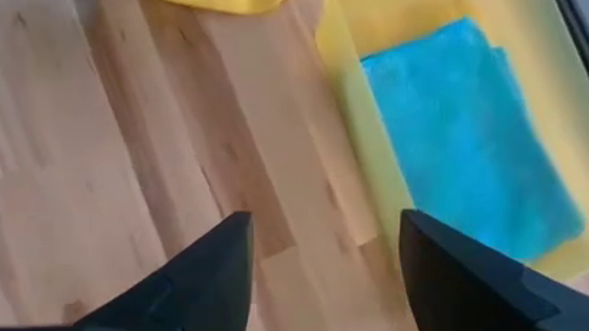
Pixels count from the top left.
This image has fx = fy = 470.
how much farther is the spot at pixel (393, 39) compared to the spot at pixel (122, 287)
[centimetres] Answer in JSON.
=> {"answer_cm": 7.1}
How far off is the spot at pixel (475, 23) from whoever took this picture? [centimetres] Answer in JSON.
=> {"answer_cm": 39.6}
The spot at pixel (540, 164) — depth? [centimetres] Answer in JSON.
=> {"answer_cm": 38.2}
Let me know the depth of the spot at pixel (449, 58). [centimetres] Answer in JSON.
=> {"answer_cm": 37.9}
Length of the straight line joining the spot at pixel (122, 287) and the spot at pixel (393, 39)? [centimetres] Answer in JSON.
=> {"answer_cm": 27.4}
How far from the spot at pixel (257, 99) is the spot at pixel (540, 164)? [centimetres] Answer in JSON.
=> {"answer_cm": 23.7}
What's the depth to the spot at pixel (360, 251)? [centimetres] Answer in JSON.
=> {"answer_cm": 35.3}
